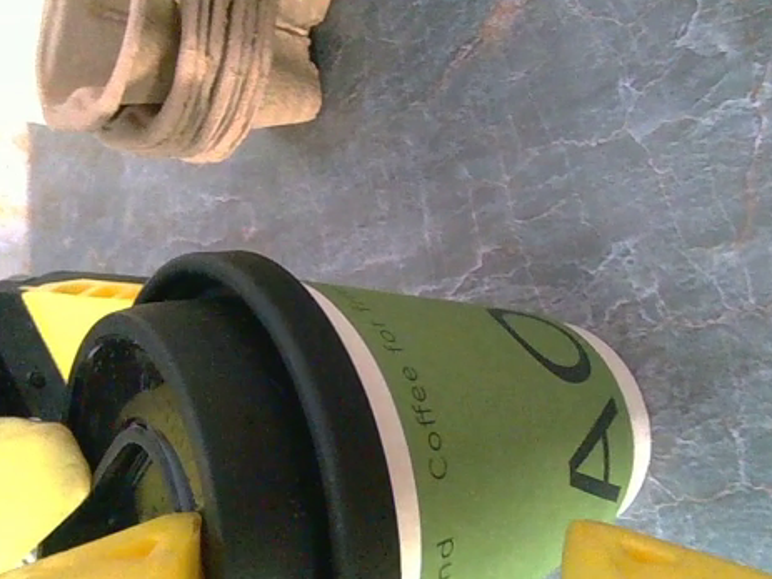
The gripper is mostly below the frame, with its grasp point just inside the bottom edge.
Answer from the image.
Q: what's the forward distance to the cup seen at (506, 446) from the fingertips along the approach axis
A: That'd be 0.9 inches.
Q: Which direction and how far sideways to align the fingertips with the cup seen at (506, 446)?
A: 0.7 inches right, approximately.
